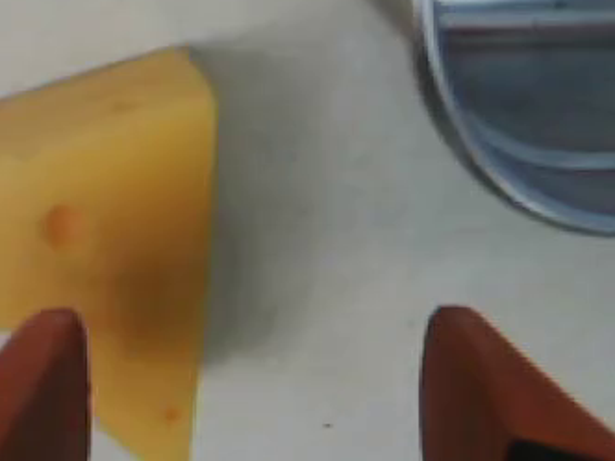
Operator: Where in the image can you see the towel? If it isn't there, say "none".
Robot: none
